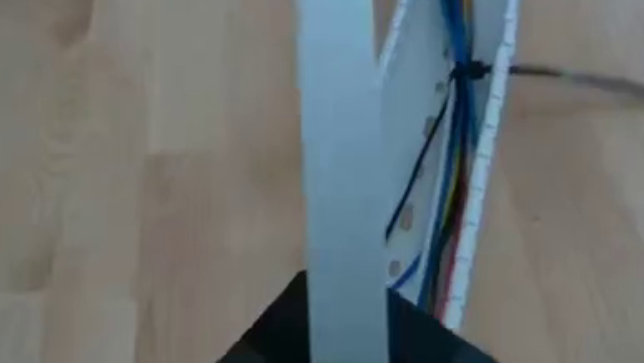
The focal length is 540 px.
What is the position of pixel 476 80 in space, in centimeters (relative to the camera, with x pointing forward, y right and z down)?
(27.1, 7.5, -4.9)

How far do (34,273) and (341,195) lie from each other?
233mm

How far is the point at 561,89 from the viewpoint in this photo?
0.281m

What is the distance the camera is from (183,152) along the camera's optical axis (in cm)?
27.7

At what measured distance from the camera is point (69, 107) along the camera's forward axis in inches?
11.76

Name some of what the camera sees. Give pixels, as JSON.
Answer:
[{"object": "cables", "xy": [460, 102]}]

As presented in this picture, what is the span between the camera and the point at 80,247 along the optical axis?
25.3cm

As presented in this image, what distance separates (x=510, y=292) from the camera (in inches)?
8.96

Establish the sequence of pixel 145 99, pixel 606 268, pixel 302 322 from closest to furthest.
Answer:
pixel 302 322
pixel 606 268
pixel 145 99

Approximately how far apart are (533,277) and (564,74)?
0.377ft

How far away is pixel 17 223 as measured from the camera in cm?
26.3

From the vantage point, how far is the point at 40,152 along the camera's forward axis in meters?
0.284

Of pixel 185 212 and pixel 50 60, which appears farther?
pixel 50 60

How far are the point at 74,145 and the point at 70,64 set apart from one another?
61 mm

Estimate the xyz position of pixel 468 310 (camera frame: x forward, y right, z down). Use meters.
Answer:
(0.225, 0.060, 0.053)

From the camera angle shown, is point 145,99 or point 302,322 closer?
point 302,322

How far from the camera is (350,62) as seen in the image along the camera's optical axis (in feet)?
0.220
